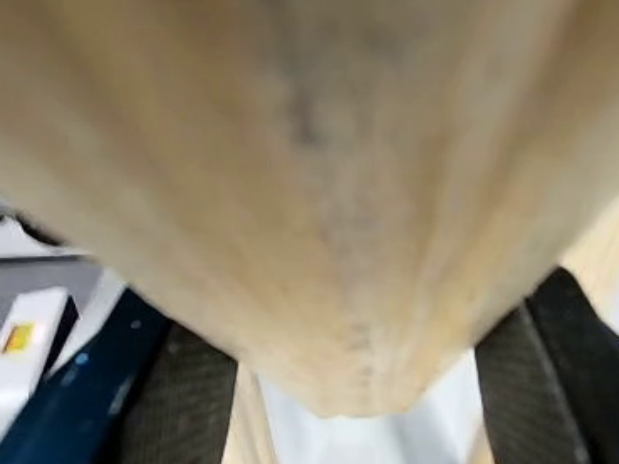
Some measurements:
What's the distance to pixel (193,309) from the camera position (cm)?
6.8 cm

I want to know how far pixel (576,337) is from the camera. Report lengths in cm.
6.1 cm

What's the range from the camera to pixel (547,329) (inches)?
2.5 in

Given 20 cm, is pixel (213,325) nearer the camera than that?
yes

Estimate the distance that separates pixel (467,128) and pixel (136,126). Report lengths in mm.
31 mm

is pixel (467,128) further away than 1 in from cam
yes

